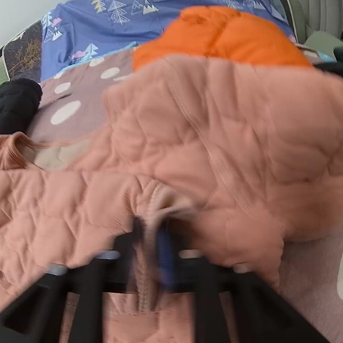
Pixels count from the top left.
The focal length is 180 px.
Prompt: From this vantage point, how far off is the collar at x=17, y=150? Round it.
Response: ~19 cm.

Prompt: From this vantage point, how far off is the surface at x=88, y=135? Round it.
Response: ~24 cm.

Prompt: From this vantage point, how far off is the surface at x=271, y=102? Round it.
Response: ~10 cm.

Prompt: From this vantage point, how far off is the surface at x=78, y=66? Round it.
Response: ~62 cm.

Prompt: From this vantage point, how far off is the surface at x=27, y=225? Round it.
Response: ~12 cm.

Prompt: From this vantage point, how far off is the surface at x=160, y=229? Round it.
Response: ~10 cm.

